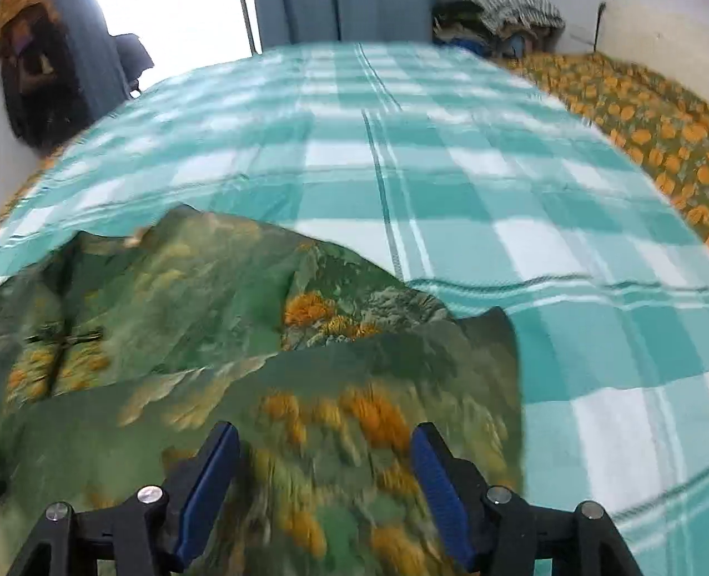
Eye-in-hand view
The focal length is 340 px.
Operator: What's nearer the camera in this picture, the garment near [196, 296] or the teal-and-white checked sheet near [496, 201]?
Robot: The garment
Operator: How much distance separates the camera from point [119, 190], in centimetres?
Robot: Approximately 38.4 centimetres
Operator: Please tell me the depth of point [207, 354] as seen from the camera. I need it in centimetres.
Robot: Approximately 17.1 centimetres
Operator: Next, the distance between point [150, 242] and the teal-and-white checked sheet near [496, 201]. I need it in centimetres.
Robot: Approximately 32.8 centimetres
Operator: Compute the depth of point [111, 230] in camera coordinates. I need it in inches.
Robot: Approximately 12.7 inches
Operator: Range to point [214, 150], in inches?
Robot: Approximately 16.9 inches
